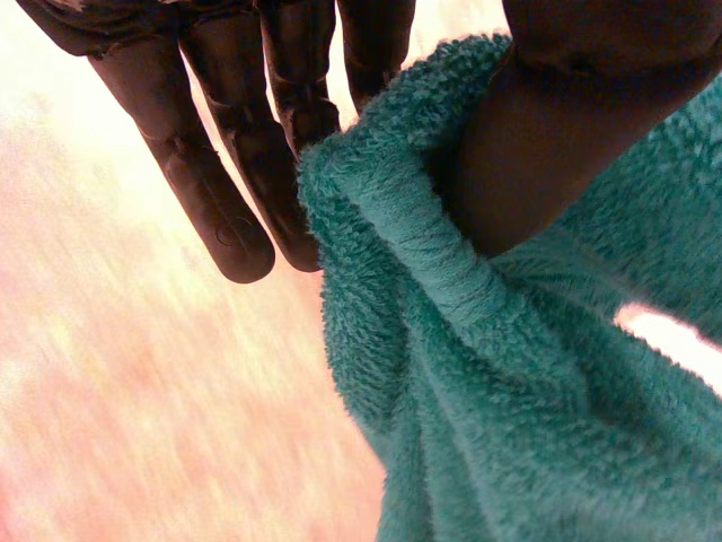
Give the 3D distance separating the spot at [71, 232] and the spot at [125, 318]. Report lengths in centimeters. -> 12.9
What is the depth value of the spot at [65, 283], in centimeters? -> 53.9
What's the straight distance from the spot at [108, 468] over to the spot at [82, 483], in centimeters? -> 3.0
